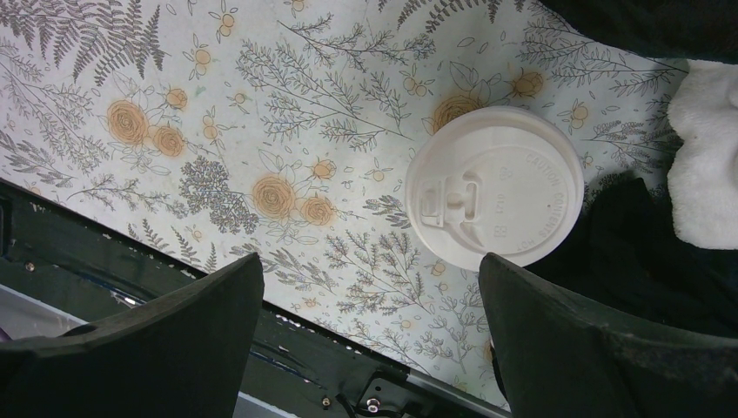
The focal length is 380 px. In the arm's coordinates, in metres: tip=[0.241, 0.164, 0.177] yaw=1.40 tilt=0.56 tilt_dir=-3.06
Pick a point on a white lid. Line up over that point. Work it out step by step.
White lid: pixel (495, 180)
Spot straight below the gripper: (405, 166)
Gap right in the image ≈ 0.054 m
Gap up in the image ≈ 0.020 m (measured parallel to the ground, though from here the point appears below the landing spot)
Image right, in the arm's axes = (cos(yaw), sin(yaw)) = (cos(1.40), sin(1.40)) = (0.170, 0.985)
Image up, in the arm's axes = (-sin(yaw), cos(yaw)) = (-0.985, 0.170)
Move = gap right × image right + gap up × image up = 0.054 × (0.170, 0.985) + 0.020 × (-0.985, 0.170) = (-0.011, 0.057) m
Goal = tip + move = (0.241, 0.164) + (-0.011, 0.057) = (0.230, 0.221) m
Distance to move = √((-0.011)² + 0.057²) = 0.058 m
Lined up before moving (within 0.02 m)? 0.058 ≥ 0.02, so no
